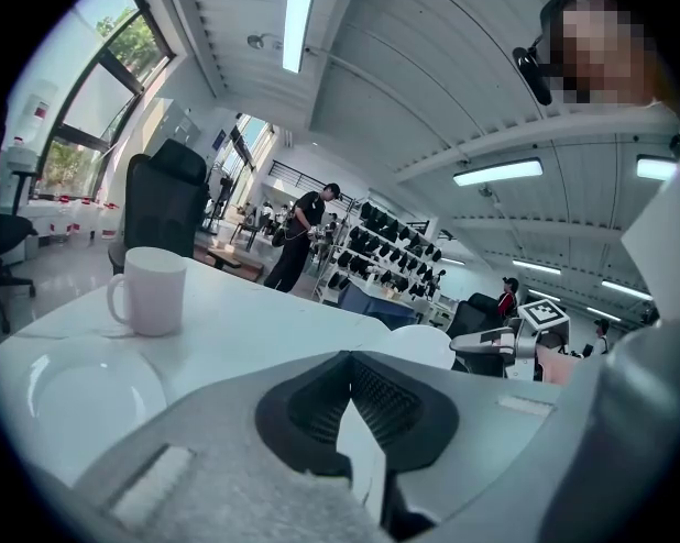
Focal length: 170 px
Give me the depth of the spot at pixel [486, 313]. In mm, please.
About 1349 mm

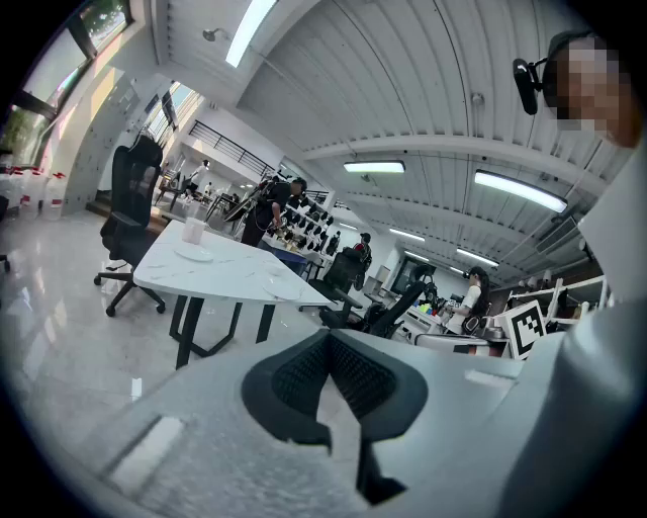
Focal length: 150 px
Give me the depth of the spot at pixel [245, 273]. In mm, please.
About 553 mm

